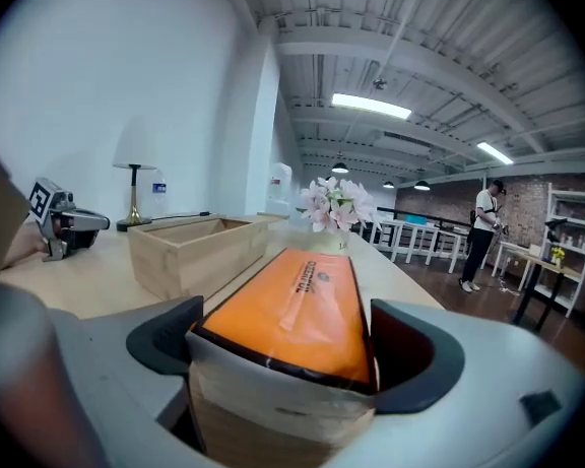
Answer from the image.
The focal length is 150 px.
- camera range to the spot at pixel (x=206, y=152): 90.3 centimeters
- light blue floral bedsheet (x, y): not visible
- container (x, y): (x=192, y=254)
